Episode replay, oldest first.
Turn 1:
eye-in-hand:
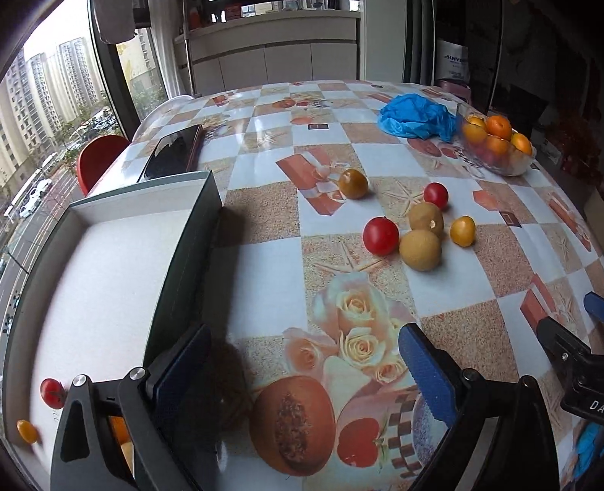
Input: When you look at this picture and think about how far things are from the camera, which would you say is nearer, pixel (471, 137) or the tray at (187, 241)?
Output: the tray at (187, 241)
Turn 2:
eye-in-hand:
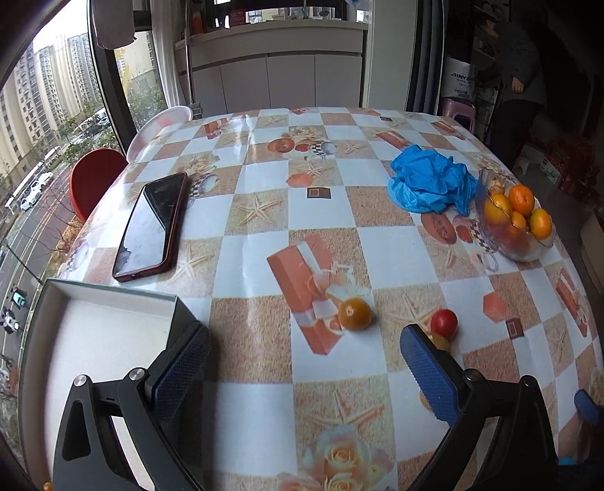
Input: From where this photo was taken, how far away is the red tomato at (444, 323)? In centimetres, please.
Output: 13.9 cm
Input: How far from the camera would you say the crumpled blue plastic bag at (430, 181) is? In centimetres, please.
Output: 21.9 cm
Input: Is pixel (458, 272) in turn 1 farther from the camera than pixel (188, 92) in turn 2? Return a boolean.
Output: false
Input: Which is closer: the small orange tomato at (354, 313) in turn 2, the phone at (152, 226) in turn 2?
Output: the small orange tomato
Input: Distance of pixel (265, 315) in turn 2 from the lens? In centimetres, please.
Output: 16.6 cm
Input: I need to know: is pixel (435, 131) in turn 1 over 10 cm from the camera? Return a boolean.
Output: true
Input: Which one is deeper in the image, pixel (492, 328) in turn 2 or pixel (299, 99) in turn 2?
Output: pixel (299, 99) in turn 2
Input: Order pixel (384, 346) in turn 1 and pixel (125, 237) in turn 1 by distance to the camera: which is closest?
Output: pixel (384, 346) in turn 1
